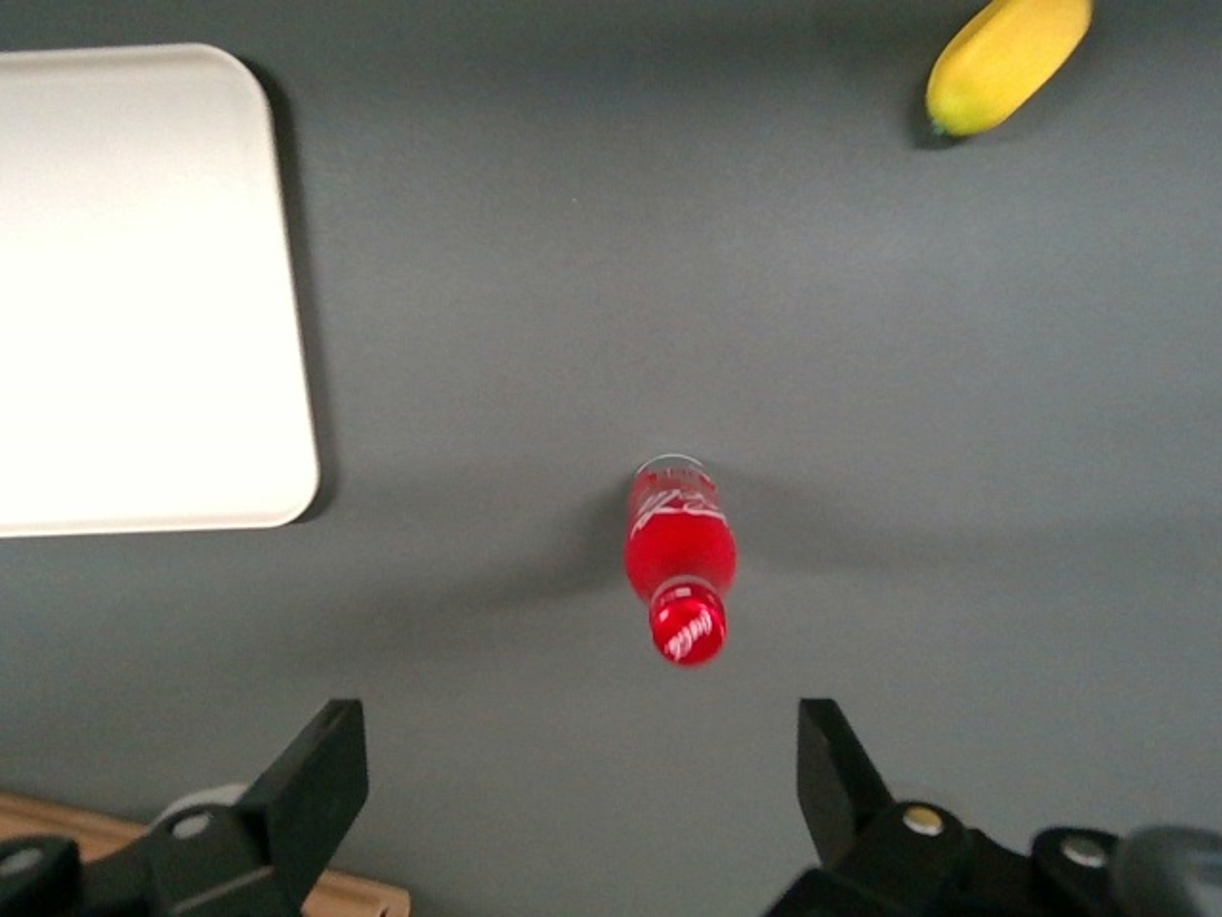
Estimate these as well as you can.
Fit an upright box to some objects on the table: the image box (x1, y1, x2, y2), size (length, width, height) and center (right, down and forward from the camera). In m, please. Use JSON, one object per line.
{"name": "red soda bottle", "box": [624, 455, 737, 667], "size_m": [0.043, 0.040, 0.177], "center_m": [0.030, 0.033, 0.341]}

